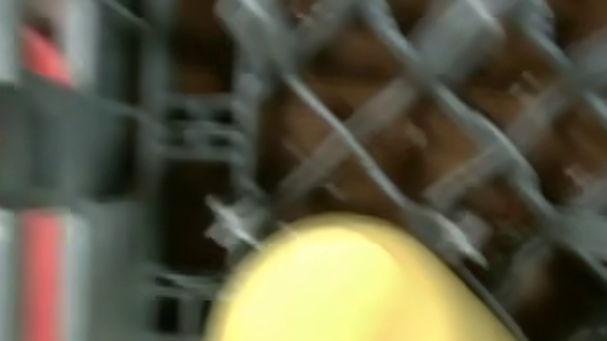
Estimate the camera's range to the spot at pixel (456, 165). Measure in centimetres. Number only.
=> 21.6
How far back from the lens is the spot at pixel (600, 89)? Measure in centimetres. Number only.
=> 20.8
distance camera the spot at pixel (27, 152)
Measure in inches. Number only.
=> 5.7
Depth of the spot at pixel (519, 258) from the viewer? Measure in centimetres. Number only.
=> 21.4
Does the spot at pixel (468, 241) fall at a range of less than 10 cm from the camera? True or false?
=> False
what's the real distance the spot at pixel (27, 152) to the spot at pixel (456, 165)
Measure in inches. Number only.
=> 5.7
